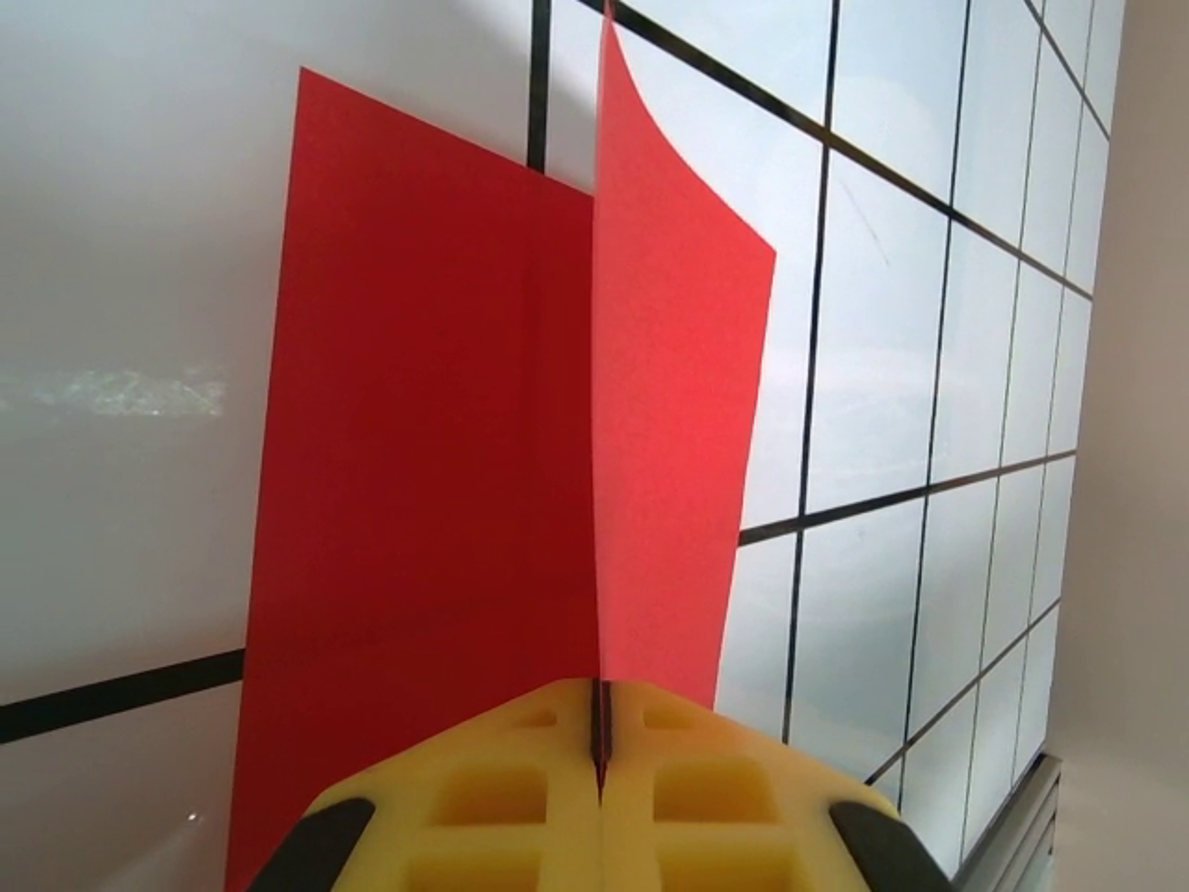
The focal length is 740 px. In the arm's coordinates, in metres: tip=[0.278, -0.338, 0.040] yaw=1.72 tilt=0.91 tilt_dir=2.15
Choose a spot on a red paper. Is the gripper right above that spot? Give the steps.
Red paper: at (682, 270)
Where the gripper would land: (453, 656)
Gap right in the picture ≈ 0.055 m
Gap up in the picture ≈ 0.063 m
Picture right, in the arm's axes = (cos(yaw), sin(yaw)) = (cos(1.72), sin(1.72)) = (-0.149, 0.989)
Picture up, in the arm's axes = (-sin(yaw), cos(yaw)) = (-0.989, -0.149)
Move = gap right × picture right + gap up × picture up = 0.055 × (-0.149, 0.989) + 0.063 × (-0.989, -0.149) = (-0.071, 0.045) m
New position = tip + move = (0.278, -0.338) + (-0.071, 0.045) = (0.207, -0.293) m
Distance to move = √((-0.071)² + 0.045²) = 0.084 m
Lined up (within 0.02 m)? 0.084 ≥ 0.02, so no
